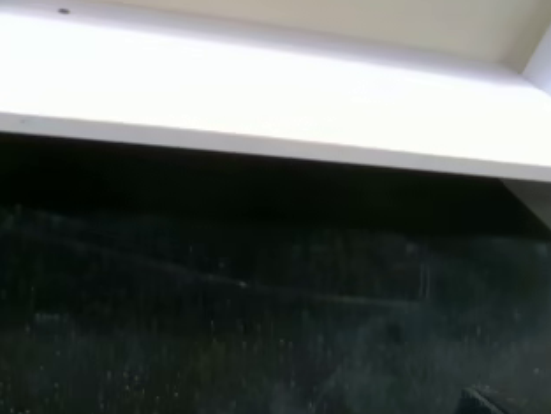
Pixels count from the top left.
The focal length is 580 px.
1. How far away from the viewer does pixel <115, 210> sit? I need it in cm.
Roughly 38.2 centimetres.
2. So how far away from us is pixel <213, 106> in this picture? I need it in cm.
Roughly 34.1 centimetres.
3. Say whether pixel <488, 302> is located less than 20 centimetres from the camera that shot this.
No.
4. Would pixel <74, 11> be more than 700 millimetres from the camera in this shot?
No.
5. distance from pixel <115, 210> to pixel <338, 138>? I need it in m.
Roughly 0.154 metres.
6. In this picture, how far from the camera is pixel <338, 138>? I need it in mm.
Roughly 353 millimetres.
